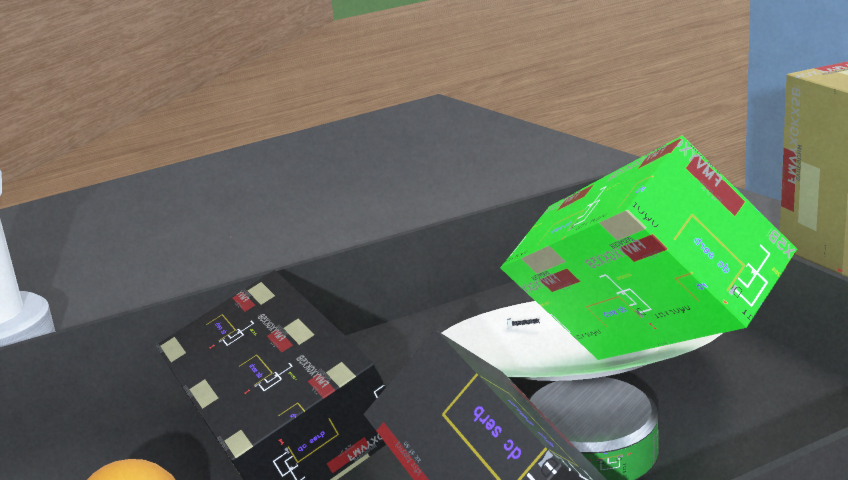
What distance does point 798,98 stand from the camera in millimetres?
752

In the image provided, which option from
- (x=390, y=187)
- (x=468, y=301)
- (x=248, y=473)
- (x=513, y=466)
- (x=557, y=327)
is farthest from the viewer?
(x=390, y=187)

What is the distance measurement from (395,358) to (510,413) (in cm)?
28.0

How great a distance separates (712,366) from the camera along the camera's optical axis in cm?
76.5

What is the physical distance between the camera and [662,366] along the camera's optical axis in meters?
0.771

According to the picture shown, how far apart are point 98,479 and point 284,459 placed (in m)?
0.106

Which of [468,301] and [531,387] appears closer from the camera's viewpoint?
[531,387]

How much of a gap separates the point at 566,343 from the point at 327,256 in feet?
0.652

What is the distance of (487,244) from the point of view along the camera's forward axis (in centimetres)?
89.9

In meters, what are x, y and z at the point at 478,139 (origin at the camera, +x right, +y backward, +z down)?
(0.067, -1.312, -0.124)

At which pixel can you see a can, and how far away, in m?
(604, 423), 0.649 m

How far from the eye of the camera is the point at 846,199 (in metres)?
0.729

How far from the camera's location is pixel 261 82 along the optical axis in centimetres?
436.7

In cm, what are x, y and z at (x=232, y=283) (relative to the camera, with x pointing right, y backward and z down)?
(-14.4, -79.9, 3.3)

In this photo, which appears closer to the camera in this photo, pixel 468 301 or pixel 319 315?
pixel 319 315

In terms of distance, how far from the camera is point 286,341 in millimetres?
696

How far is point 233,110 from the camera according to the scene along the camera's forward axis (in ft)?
13.134
